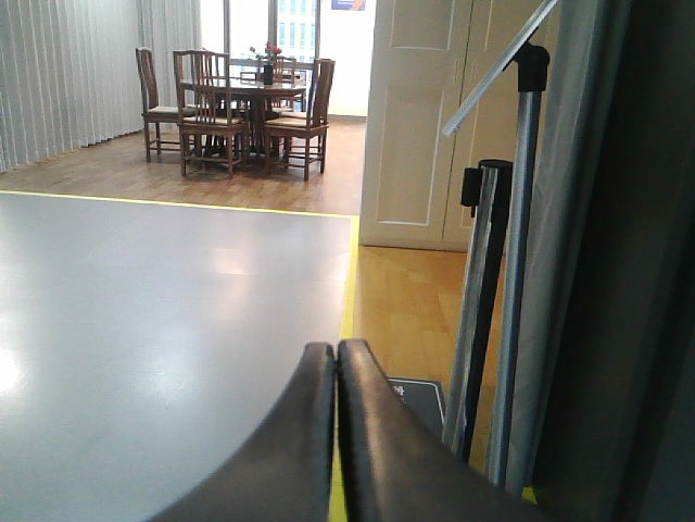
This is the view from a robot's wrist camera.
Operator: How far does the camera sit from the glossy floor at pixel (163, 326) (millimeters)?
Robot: Somewhere near 2114 millimeters.
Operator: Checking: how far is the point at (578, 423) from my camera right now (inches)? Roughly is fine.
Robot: Roughly 42 inches from the viewpoint.
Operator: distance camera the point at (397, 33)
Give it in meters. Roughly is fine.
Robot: Its depth is about 2.75 meters.
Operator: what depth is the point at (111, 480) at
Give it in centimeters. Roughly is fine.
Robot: It's roughly 137 centimeters from the lens.
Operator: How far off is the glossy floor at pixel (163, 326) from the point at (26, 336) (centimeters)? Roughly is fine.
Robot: 47 centimeters
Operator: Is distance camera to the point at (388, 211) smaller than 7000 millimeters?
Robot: yes
